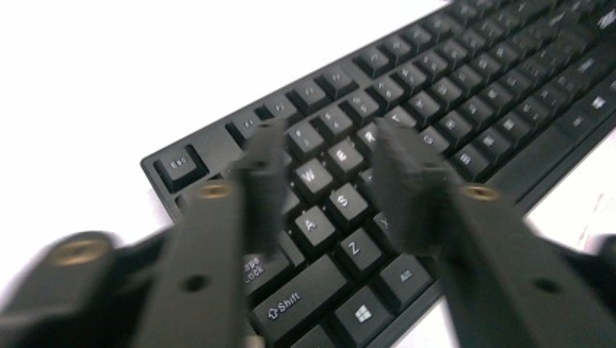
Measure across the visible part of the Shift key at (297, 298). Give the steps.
Real size ≈ 1.7 cm
Edges: (287, 285), (314, 320)
Size in the image = √((314 - 287)² + (320 - 285)²) = 44 px
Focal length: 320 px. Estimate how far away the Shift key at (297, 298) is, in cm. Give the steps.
Depth = focal length × real size / size in the image = 320 × 1.7 / 44 = 12.4 cm
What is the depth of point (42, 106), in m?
0.176
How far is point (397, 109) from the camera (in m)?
0.167
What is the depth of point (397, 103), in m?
0.174
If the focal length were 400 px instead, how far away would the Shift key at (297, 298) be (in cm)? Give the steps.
Depth = focal length × real size / size in the image = 400 × 1.7 / 44 = 15.5 cm
